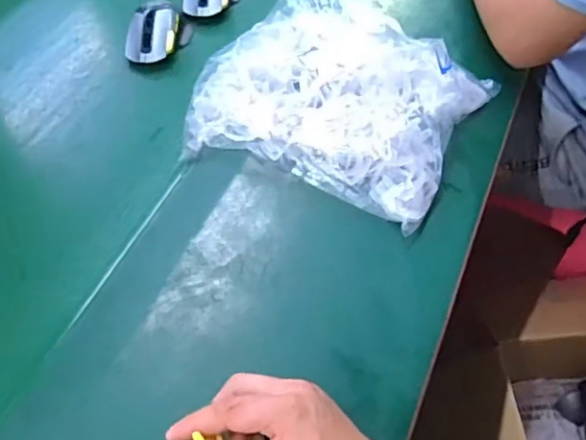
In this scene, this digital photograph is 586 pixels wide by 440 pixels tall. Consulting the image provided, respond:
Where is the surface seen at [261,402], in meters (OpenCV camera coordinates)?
(-0.022, 0.127, 0.413)

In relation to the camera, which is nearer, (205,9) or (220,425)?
(220,425)

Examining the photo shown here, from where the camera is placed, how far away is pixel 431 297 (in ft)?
1.82

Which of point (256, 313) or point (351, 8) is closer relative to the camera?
point (256, 313)

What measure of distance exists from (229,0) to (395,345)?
0.48 m

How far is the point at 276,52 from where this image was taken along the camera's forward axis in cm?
68.6

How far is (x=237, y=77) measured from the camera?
661 millimetres

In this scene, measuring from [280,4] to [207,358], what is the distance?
0.46 metres

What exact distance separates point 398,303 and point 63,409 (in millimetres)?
307

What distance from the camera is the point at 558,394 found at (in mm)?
1002

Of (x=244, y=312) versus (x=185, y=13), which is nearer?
(x=244, y=312)

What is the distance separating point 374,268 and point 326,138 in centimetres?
14.4

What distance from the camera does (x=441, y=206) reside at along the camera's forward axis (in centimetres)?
60.5

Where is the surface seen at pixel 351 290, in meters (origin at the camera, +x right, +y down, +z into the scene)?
(0.056, 0.068, 0.566)

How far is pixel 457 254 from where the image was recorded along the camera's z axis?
1.870 feet

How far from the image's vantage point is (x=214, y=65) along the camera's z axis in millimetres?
679

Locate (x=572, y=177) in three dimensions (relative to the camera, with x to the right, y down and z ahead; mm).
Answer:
(403, -62, 841)

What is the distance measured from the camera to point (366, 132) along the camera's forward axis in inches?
24.44

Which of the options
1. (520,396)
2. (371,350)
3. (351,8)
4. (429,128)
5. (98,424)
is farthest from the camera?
(520,396)

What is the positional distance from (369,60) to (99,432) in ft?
1.56

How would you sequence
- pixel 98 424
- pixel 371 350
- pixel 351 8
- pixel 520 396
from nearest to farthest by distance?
1. pixel 98 424
2. pixel 371 350
3. pixel 351 8
4. pixel 520 396

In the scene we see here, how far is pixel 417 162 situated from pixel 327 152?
0.10m

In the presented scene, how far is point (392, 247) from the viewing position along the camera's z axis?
580mm
